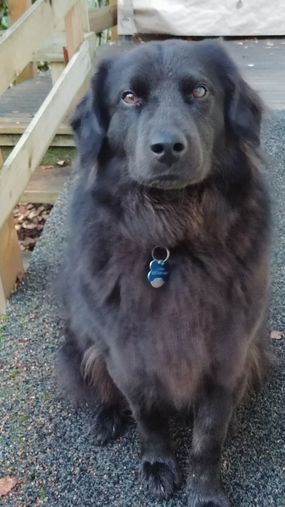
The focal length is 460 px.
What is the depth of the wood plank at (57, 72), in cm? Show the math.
Edge pixels: (52, 62), (52, 86)
Actual size ≈ 16.1 cm
Apparent size = 86 - 62 = 24 px
Depth = focal length × actual size / apparent size = 460 × 16.1 / 24 = 308.6 cm
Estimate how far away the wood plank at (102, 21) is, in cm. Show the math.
Edge pixels: (101, 7), (101, 32)
Actual size ≈ 26.9 cm
Apparent size = 32 - 7 = 25 px
Depth = focal length × actual size / apparent size = 460 × 26.9 / 25 = 495.0 cm
